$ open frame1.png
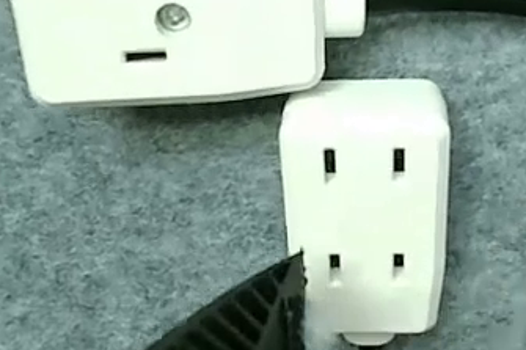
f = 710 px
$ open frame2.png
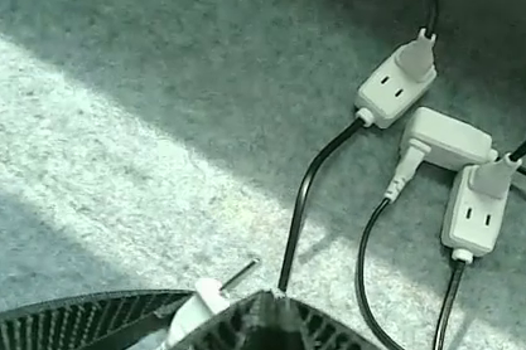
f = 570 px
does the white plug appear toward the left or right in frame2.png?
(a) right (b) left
(a)
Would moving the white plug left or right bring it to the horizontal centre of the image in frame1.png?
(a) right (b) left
(b)
